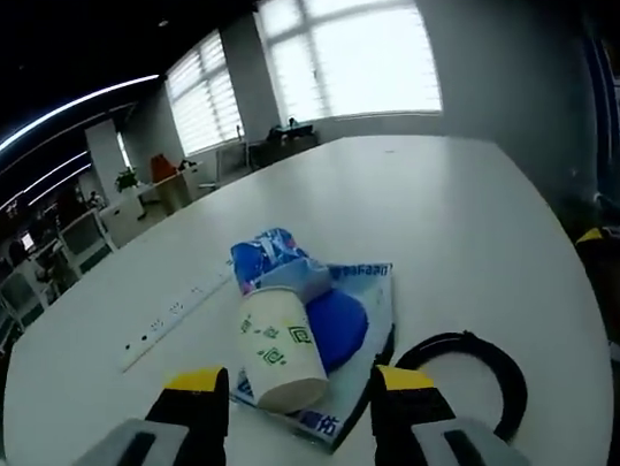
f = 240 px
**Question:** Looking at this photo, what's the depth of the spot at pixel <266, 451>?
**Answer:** 137 mm

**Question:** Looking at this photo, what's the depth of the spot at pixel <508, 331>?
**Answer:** 179 mm

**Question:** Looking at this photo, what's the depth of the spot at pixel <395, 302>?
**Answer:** 267 mm

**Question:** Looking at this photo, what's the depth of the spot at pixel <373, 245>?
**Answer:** 385 mm

